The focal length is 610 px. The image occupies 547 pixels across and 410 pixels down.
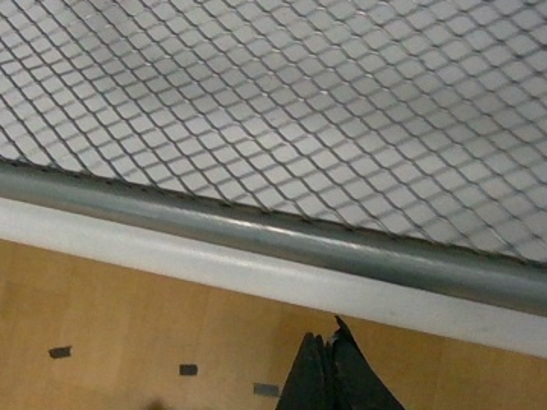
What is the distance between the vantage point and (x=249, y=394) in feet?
2.96

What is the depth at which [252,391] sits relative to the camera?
35.54 inches

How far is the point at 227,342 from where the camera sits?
91.9cm

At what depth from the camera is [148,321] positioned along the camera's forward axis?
3.106 ft

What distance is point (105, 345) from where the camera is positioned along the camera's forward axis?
3.135 feet

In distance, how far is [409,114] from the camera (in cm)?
17.9

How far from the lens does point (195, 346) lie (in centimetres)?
92.7

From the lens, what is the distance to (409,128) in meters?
0.18
